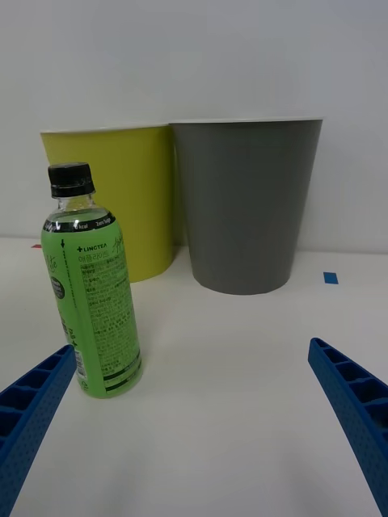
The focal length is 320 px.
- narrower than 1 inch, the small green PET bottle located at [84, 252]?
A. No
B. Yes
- A
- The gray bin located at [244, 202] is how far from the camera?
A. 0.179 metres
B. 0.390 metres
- B
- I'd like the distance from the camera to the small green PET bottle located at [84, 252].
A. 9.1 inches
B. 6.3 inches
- A
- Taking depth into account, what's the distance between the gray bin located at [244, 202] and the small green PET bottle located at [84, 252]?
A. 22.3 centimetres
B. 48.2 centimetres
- A
